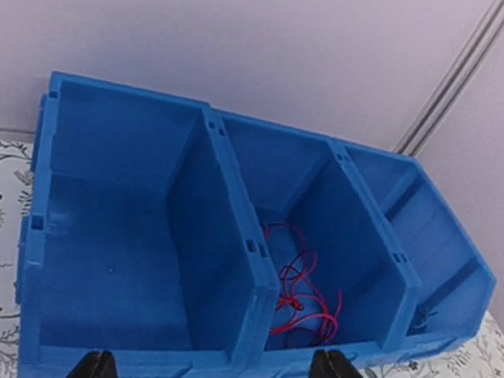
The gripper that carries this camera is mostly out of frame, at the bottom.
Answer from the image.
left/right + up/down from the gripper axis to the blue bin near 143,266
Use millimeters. Left: 59mm; down: 164mm.
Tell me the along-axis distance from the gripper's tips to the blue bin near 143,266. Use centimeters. 23cm.
